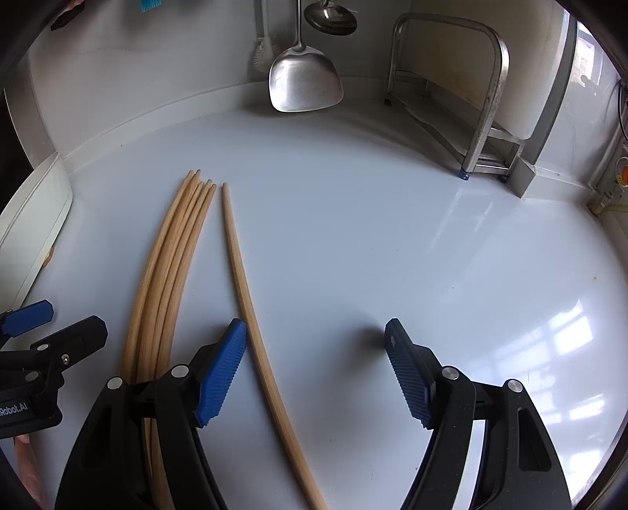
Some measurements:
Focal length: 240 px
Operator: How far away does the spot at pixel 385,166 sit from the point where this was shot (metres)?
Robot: around 0.206 metres
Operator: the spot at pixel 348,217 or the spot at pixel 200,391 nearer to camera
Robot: the spot at pixel 200,391
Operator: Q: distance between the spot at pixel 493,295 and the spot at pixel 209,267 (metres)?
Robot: around 0.192 metres
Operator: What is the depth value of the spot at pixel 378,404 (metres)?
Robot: around 0.102 metres
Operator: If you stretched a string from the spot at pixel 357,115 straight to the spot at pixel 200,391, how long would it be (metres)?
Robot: around 0.337 metres
